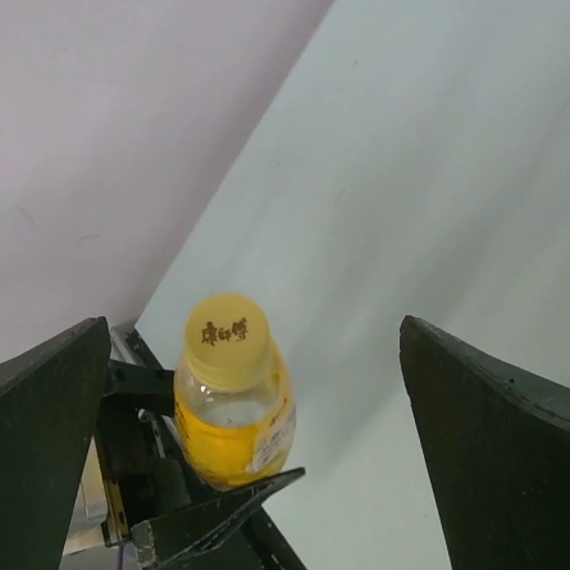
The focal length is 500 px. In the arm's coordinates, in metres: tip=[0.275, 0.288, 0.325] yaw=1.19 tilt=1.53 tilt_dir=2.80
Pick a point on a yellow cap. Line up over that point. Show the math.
Yellow cap: pixel (227, 338)
Going straight down, the gripper lands at: (566, 493)
Offset right in the image ≈ -0.018 m
Offset up in the image ≈ 0.006 m
Image right, in the arm's axes = (cos(yaw), sin(yaw)) = (cos(1.19), sin(1.19)) = (0.372, 0.928)
Image up, in the arm's axes = (-sin(yaw), cos(yaw)) = (-0.928, 0.372)
Move = offset right * image right + offset up * image up = -0.018 * (0.372, 0.928) + 0.006 * (-0.928, 0.372) = (-0.012, -0.014) m
New position = tip + move = (0.275, 0.288) + (-0.012, -0.014) = (0.263, 0.274) m
Length of the move = sqrt((-0.012)^2 + (-0.014)^2) = 0.018 m
Lined up already (within 0.02 m)? 0.018 < 0.02, so yes
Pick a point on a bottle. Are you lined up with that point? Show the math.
Bottle: pixel (235, 409)
Going straight down, the gripper lands at: (566, 493)
Offset right in the image ≈ -0.041 m
Offset up in the image ≈ -0.006 m (measured parallel to the ground, though from here the point appears above the landing spot)
Image right, in the arm's axes = (cos(yaw), sin(yaw)) = (cos(1.19), sin(1.19)) = (0.372, 0.928)
Image up, in the arm's axes = (-sin(yaw), cos(yaw)) = (-0.928, 0.372)
Move = offset right * image right + offset up * image up = -0.041 * (0.372, 0.928) + (-0.006) * (-0.928, 0.372) = (-0.010, -0.040) m
New position = tip + move = (0.275, 0.288) + (-0.010, -0.040) = (0.265, 0.248) m
Length of the move = sqrt((-0.010)^2 + (-0.040)^2) = 0.041 m
Lined up (within 0.02 m)? 0.041 >= 0.02, so no
